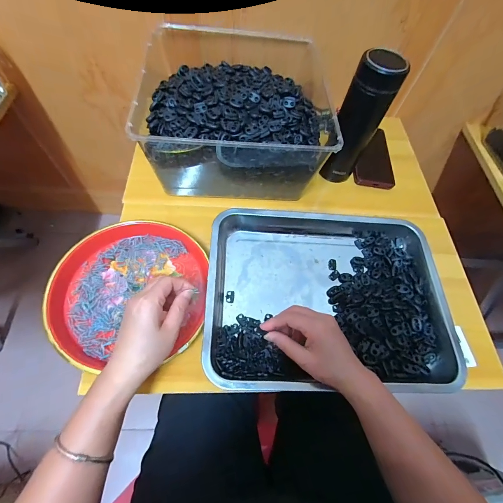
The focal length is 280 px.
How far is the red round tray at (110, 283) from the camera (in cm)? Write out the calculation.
Edges: (43, 297), (205, 297)
Actual span ~ 23.1 cm
Span in the image = 205 - 43 = 162 px
Depth = focal length * actual span / span in the image = 280 * 23.1 / 162 = 39.9 cm
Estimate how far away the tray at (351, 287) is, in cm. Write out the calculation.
Edges: (203, 328), (456, 328)
Actual span ~ 38.3 cm
Span in the image = 456 - 203 = 253 px
Depth = focal length * actual span / span in the image = 280 * 38.3 / 253 = 42.4 cm
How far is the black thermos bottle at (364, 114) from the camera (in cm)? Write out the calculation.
Edges: (392, 51), (322, 178)
Actual span ~ 24.3 cm
Span in the image = sqrt((392 - 322)**2 + (178 - 51)**2) = 145 px
Depth = focal length * actual span / span in the image = 280 * 24.3 / 145 = 46.9 cm
